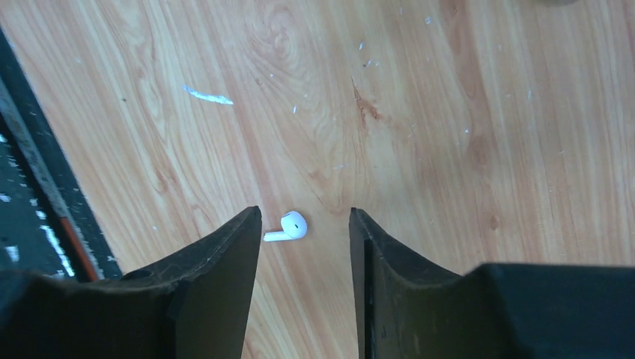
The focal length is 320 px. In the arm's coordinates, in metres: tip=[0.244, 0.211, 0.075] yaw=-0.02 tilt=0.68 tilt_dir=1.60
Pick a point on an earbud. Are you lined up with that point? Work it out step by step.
Earbud: pixel (294, 224)
Spot straight below the gripper: (309, 185)
Error right in the picture ≈ -0.010 m
Error up in the picture ≈ -0.025 m
Picture right, in the arm's axes = (cos(yaw), sin(yaw)) = (cos(-0.02), sin(-0.02)) = (1.000, -0.020)
Picture up, in the arm's axes = (-sin(yaw), cos(yaw)) = (0.020, 1.000)
Move = error right × picture right + error up × picture up = -0.010 × (1.000, -0.020) + (-0.025) × (0.020, 1.000) = (-0.011, -0.025) m
New position = tip + move = (0.244, 0.211) + (-0.011, -0.025) = (0.233, 0.186) m
Length of the move = √((-0.011)² + (-0.025)²) = 0.027 m
Lined up (within 0.02 m)? 0.027 ≥ 0.02, so no
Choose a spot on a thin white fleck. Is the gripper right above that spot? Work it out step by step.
Thin white fleck: pixel (54, 241)
Spot straight below the gripper: (309, 185)
Error right in the picture ≈ -0.190 m
Error up in the picture ≈ -0.045 m
Picture right, in the arm's axes = (cos(yaw), sin(yaw)) = (cos(-0.02), sin(-0.02)) = (1.000, -0.020)
Picture up, in the arm's axes = (-sin(yaw), cos(yaw)) = (0.020, 1.000)
Move = error right × picture right + error up × picture up = -0.190 × (1.000, -0.020) + (-0.045) × (0.020, 1.000) = (-0.191, -0.041) m
New position = tip + move = (0.244, 0.211) + (-0.191, -0.041) = (0.053, 0.170) m
Length of the move = √((-0.191)² + (-0.041)²) = 0.195 m
Lined up (within 0.02 m)? 0.195 ≥ 0.02, so no
